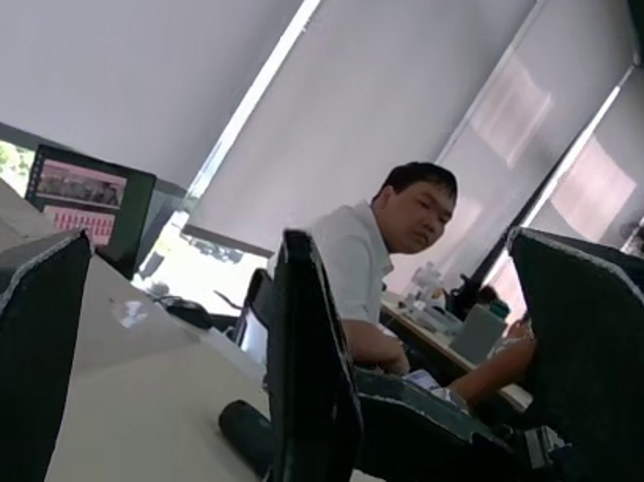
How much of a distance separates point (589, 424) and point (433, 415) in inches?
3.56

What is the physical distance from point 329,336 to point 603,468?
5.5 centimetres

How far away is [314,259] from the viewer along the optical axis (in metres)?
0.140

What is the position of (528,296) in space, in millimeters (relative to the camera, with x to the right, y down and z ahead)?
(34, 9, 108)

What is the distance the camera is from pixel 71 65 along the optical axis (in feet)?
3.480

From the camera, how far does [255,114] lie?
1.587 m

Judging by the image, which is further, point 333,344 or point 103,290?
point 103,290

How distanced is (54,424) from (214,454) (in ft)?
1.508

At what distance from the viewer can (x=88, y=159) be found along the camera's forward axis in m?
1.036

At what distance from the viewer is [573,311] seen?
0.299 feet

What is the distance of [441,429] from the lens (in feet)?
0.567

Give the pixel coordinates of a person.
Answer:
(381, 260)

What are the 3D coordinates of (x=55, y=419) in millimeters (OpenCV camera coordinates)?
(-38, 25, 86)

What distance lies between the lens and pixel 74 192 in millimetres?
1010

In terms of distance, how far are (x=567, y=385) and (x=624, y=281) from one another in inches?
0.82

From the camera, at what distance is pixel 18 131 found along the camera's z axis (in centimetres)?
100.7
